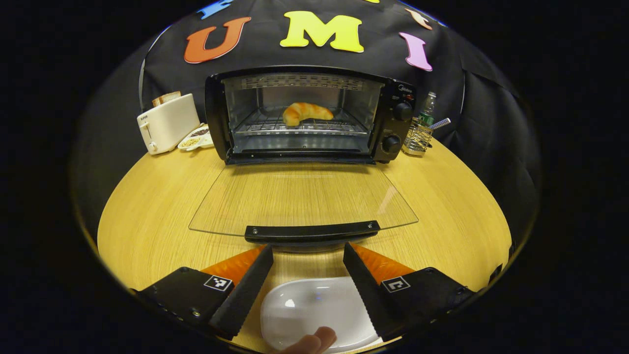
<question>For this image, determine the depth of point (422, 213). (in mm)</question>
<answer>193 millimeters.</answer>
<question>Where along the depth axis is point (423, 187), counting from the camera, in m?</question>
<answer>0.243 meters.</answer>
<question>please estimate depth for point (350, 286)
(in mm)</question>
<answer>113 millimeters.</answer>
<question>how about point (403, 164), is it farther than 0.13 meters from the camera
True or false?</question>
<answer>True.</answer>
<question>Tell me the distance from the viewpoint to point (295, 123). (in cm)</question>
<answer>26.5 centimeters.</answer>
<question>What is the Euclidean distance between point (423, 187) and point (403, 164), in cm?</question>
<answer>7.6 centimeters.</answer>
